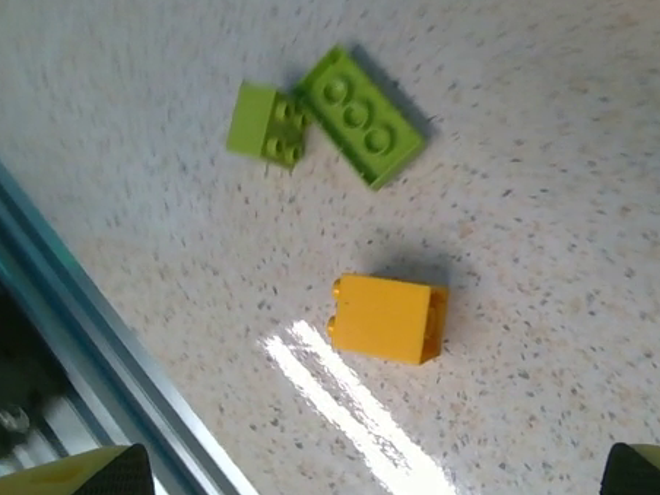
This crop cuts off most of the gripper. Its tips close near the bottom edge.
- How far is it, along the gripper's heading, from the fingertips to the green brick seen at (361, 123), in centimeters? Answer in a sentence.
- The approach depth from the fingertips to the green brick seen at (361, 123) is about 19.3cm.
